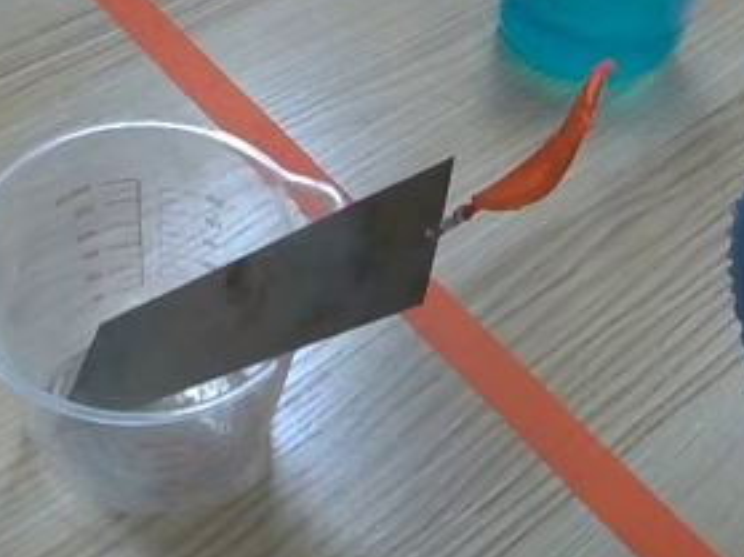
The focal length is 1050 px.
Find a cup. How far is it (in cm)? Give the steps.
Location: (110, 217)
Endpoints: (77, 492), (87, 133)
Span in the image = sqrt((87 - 77)^2 + (492 - 133)^2) = 359 px
Real span: about 10.8 cm
Depth = focal length * real span / span in the image = 1050 * 10.8 / 359 = 31.6 cm
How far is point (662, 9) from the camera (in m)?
0.403
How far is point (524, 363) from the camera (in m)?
0.350
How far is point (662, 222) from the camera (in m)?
0.392
